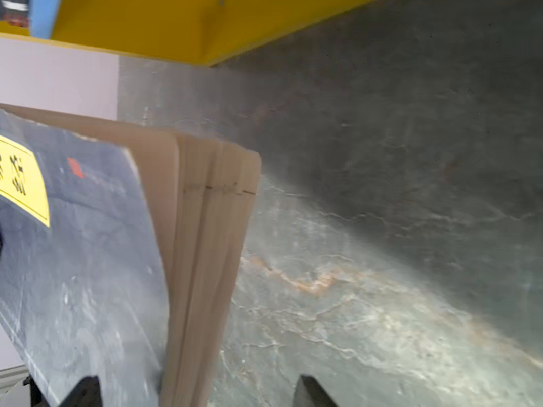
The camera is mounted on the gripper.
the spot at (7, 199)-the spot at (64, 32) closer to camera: The spot at (7, 199)
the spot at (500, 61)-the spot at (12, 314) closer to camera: The spot at (500, 61)
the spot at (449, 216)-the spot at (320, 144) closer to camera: The spot at (449, 216)
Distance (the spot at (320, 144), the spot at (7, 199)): 168 mm
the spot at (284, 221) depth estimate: 230 mm
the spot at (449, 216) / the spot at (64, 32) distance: 248 mm
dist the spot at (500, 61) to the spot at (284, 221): 128 mm
